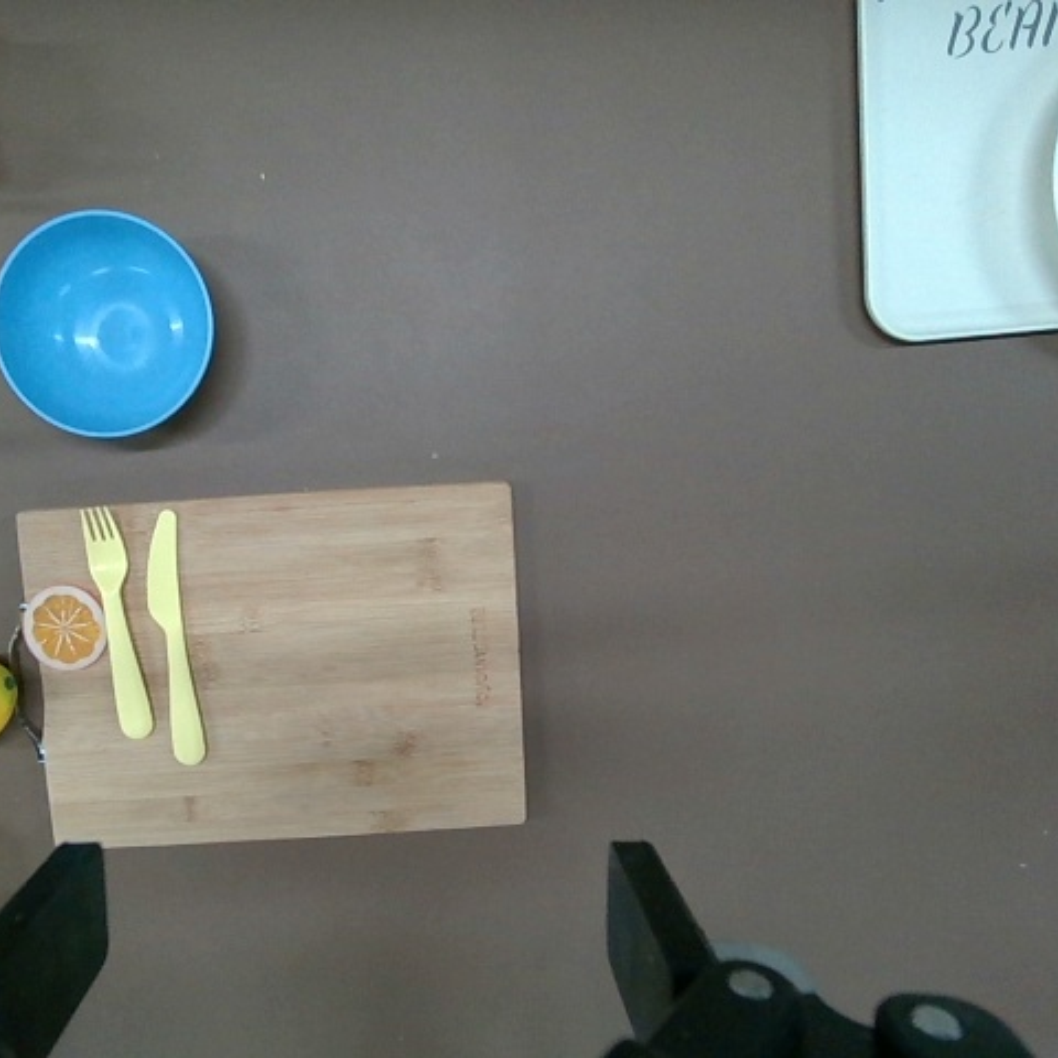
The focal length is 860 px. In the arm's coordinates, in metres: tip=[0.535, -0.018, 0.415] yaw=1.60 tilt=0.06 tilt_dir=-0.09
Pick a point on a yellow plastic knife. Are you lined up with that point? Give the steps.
Yellow plastic knife: at (164, 567)
Going straight down, the gripper lands at: (401, 544)
Error right in the image ≈ -0.157 m
Error up in the image ≈ -0.011 m
Image right, in the arm's axes = (cos(yaw), sin(yaw)) = (cos(1.60), sin(1.60)) = (-0.029, 1.000)
Image up, in the arm's axes = (-sin(yaw), cos(yaw)) = (-1.000, -0.029)
Move = error right × image right + error up × image up = -0.157 × (-0.029, 1.000) + (-0.011) × (-1.000, -0.029) = (0.016, -0.157) m
Goal = tip + move = (0.535, -0.018) + (0.016, -0.157) = (0.551, -0.175) m
Length of the move = √(0.016² + (-0.157)²) = 0.158 m
Lined up (within 0.02 m)? 0.158 ≥ 0.02, so no
